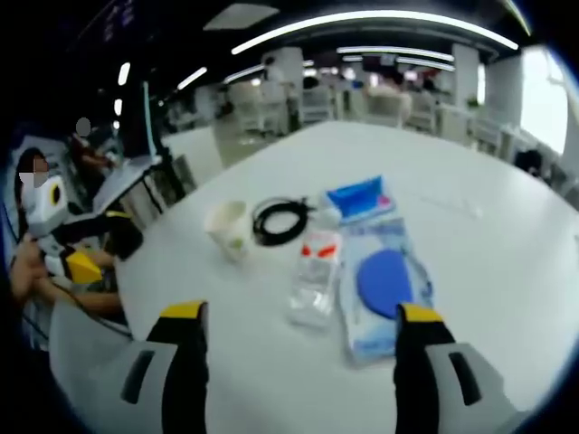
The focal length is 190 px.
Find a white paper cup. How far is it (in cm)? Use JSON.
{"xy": [228, 226], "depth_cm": 24.7}
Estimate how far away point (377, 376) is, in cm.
14.5
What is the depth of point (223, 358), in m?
0.181
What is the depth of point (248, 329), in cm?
21.3
